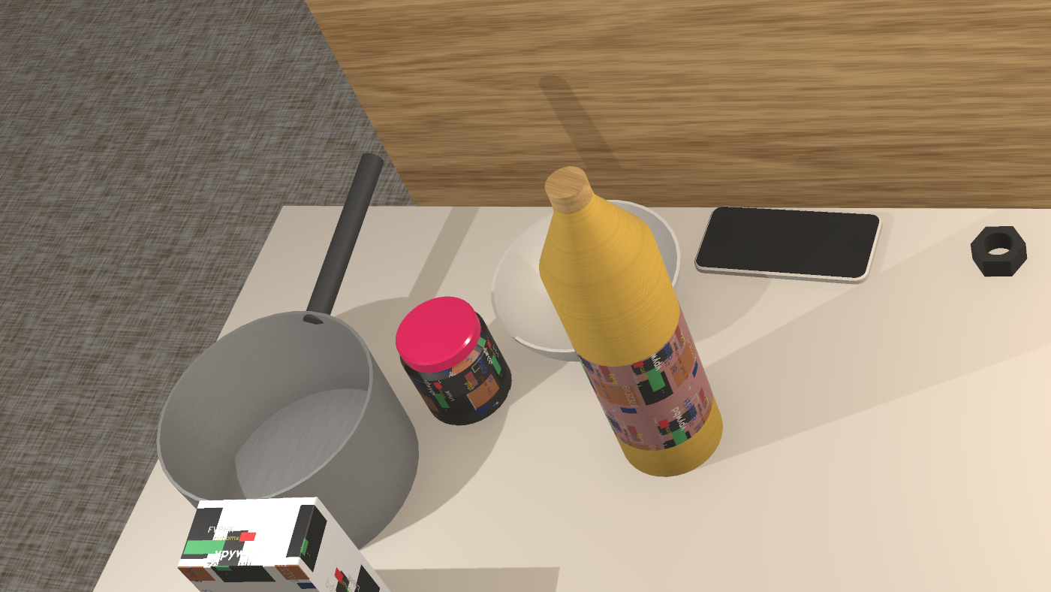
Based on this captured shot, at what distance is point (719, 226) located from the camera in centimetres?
136.6

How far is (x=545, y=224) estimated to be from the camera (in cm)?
137.1

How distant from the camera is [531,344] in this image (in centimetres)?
127.6

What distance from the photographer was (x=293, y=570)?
1.074m

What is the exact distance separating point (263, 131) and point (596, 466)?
198.9 centimetres

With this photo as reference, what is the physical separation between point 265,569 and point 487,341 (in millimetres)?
300

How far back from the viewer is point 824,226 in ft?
4.352

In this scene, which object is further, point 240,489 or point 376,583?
point 240,489

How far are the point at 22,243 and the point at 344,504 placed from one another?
6.857 feet

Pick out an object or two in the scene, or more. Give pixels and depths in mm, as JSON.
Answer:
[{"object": "phone", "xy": [790, 244], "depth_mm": 1326}, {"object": "nut", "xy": [998, 241], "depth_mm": 1255}]

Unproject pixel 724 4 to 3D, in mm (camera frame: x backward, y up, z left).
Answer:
(-1474, 291, -199)

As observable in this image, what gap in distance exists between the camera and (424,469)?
1.305 metres

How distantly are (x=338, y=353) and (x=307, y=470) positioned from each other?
110 millimetres

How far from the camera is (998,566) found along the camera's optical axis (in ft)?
3.545

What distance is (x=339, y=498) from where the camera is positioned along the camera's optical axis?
48.06 inches

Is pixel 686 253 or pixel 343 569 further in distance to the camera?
pixel 686 253

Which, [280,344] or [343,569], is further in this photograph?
[280,344]

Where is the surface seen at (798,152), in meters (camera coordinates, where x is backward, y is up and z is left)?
(-1.613, 0.157, -0.298)
